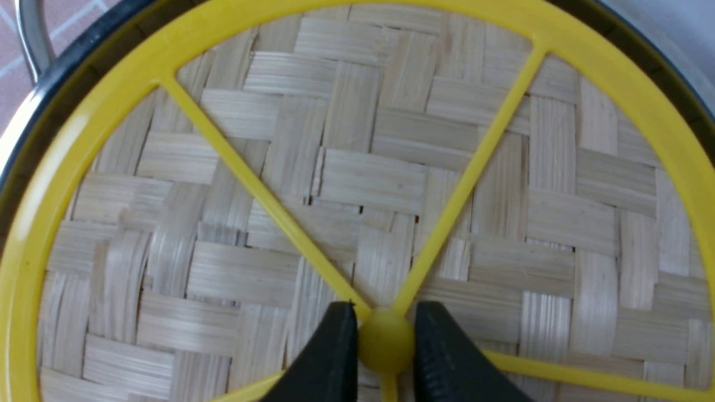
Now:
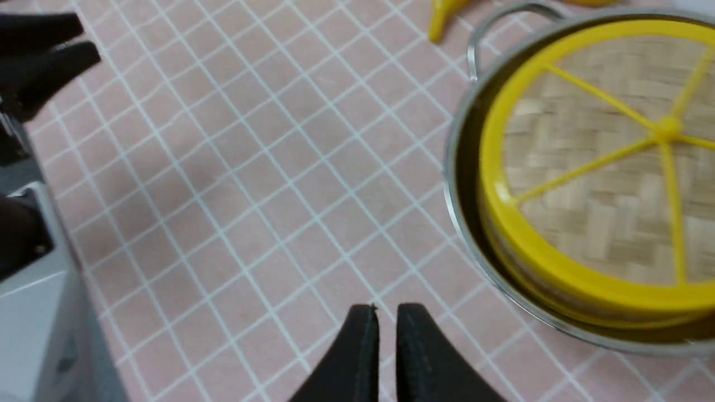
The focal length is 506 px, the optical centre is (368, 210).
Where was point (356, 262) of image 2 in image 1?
out of view
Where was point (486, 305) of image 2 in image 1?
out of view
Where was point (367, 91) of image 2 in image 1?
out of view
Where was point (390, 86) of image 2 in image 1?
out of view
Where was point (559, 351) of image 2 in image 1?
out of view
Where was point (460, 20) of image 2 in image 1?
out of view
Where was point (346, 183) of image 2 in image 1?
out of view
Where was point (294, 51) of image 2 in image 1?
out of view
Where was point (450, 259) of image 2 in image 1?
out of view
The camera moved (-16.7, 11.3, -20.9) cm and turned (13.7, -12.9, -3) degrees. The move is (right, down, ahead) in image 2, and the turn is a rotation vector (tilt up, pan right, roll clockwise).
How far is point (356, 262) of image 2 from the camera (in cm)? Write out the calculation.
Match in image 1: out of view, so can't triangulate
Estimated depth ≈ 42.0 cm
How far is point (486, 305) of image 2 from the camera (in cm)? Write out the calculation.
Match in image 1: out of view, so can't triangulate
Estimated depth ≈ 39.9 cm
